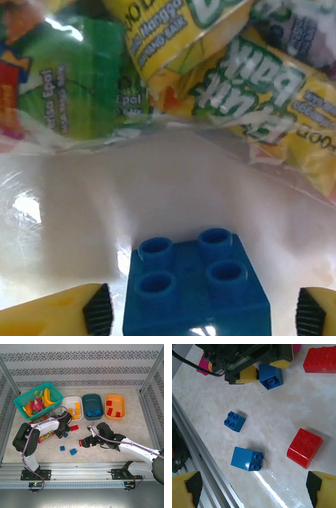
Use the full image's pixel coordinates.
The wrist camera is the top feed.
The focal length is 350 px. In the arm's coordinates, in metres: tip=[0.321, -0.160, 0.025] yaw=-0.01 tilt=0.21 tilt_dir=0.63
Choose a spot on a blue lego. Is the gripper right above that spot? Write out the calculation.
Blue lego: pixel (194, 305)
Going straight down, the gripper lands at: (204, 302)
Offset right in the image: about -0.005 m
Offset up in the image: about 0.010 m
Image right, in the arm's axes = (cos(yaw), sin(yaw)) = (cos(-0.01), sin(-0.01)) = (1.000, -0.010)
Image up, in the arm's axes = (-sin(yaw), cos(yaw)) = (0.010, 1.000)
Move = offset right * image right + offset up * image up = -0.005 * (1.000, -0.010) + 0.010 * (0.010, 1.000) = (-0.005, 0.010) m
Goal = tip + move = (0.321, -0.160) + (-0.005, 0.010) = (0.316, -0.150) m
Length of the move = sqrt((-0.005)^2 + 0.010^2) = 0.011 m
Lined up (within 0.02 m)? 0.011 < 0.02, so yes
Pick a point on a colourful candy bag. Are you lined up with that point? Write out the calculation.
Colourful candy bag: pixel (216, 60)
Going straight down, the gripper lands at: (204, 302)
Offset right in the image: about -0.002 m
Offset up in the image: about 0.062 m
Image right, in the arm's axes = (cos(yaw), sin(yaw)) = (cos(-0.01), sin(-0.01)) = (1.000, -0.010)
Image up, in the arm's axes = (-sin(yaw), cos(yaw)) = (0.010, 1.000)
Move = offset right * image right + offset up * image up = -0.002 * (1.000, -0.010) + 0.062 * (0.010, 1.000) = (-0.001, 0.062) m
Goal = tip + move = (0.321, -0.160) + (-0.001, 0.062) = (0.320, -0.098) m
Length of the move = sqrt((-0.001)^2 + 0.062^2) = 0.062 m
Lined up (within 0.02 m)? 0.062 >= 0.02, so no
